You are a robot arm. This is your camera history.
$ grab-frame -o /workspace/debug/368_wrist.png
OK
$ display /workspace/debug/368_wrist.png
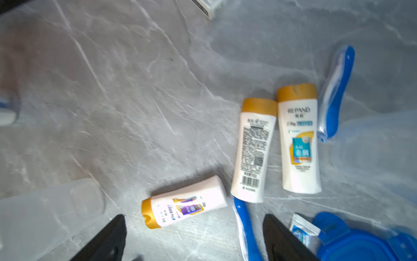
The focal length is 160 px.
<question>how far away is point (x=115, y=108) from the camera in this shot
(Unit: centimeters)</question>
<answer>~26 centimetres</answer>
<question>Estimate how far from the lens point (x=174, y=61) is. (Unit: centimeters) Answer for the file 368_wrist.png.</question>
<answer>~25 centimetres</answer>
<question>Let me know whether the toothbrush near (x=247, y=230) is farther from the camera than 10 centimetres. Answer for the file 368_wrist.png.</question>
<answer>yep</answer>
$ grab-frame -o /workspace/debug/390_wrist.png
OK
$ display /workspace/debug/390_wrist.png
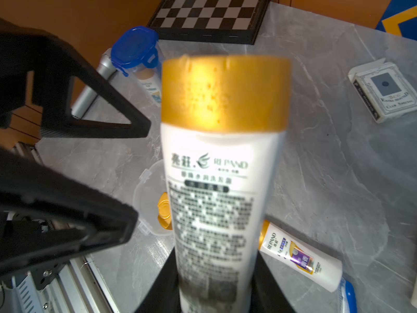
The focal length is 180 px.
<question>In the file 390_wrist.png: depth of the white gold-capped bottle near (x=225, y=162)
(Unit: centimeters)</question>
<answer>~5 centimetres</answer>
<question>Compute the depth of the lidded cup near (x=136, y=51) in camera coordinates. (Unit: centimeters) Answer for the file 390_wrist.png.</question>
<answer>~30 centimetres</answer>
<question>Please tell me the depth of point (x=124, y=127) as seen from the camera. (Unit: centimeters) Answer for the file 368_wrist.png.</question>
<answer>~26 centimetres</answer>
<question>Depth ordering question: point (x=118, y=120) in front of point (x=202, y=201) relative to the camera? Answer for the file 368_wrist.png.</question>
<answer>nope</answer>
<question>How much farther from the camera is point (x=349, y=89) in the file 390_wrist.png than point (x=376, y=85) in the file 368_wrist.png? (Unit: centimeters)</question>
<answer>11 centimetres</answer>
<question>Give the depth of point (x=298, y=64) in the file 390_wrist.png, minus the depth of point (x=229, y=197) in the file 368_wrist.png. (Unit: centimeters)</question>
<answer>14 centimetres</answer>
